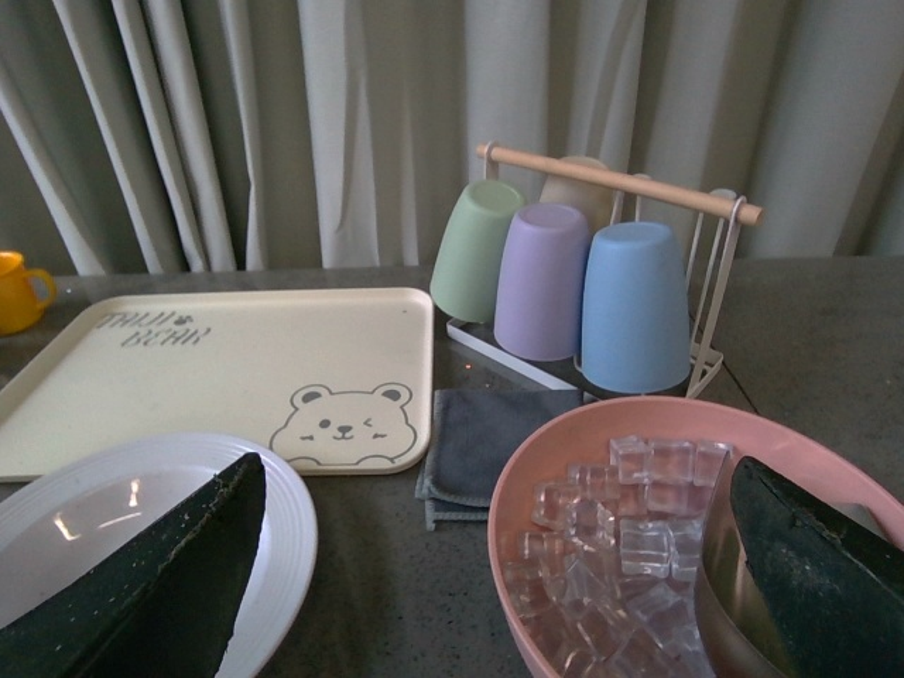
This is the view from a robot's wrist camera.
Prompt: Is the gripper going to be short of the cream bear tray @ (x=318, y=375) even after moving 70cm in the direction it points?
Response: No.

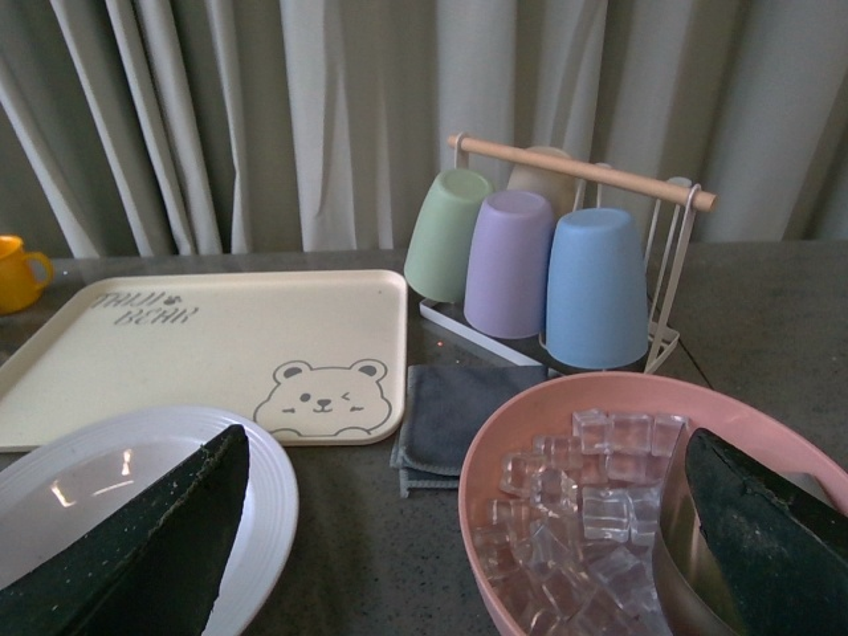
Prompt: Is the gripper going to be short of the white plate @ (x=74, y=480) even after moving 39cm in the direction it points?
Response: No.

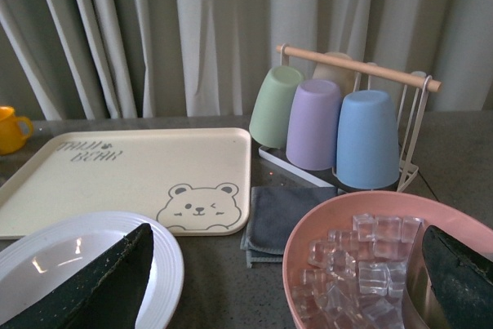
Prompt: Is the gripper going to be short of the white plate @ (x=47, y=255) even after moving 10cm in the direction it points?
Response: Yes.

